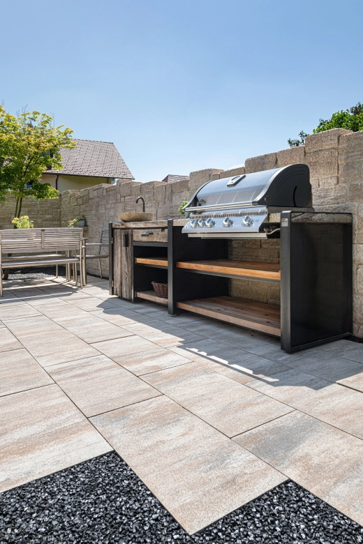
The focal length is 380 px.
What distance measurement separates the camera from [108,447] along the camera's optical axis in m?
1.62

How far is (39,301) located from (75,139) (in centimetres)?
1746

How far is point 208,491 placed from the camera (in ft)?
4.32

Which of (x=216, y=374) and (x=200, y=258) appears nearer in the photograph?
(x=216, y=374)

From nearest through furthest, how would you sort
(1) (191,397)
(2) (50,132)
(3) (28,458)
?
(3) (28,458)
(1) (191,397)
(2) (50,132)

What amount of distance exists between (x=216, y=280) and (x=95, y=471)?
3.19 meters

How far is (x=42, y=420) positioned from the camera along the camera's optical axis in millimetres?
1872

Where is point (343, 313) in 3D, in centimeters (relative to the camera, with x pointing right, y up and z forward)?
(137, -35, 318)

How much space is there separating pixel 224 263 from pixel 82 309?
76.8 inches

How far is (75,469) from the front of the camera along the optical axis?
4.80 ft

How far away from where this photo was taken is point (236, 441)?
1646 millimetres

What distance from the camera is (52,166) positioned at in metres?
8.66

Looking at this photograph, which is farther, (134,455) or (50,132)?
(50,132)

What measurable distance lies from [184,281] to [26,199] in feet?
24.2

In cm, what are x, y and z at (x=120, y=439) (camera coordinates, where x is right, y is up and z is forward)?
(-27, -75, 168)

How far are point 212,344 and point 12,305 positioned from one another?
10.3ft

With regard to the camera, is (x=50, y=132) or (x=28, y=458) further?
(x=50, y=132)

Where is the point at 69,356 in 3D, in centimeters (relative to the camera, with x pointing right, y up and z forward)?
(-85, -65, 287)

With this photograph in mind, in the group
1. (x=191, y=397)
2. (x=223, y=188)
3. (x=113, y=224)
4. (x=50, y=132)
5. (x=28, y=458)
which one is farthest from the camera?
(x=50, y=132)

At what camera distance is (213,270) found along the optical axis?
3.59 meters

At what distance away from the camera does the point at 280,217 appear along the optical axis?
279 cm

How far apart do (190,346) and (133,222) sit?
91.5 inches

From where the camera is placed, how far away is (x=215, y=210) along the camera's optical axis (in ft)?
11.8
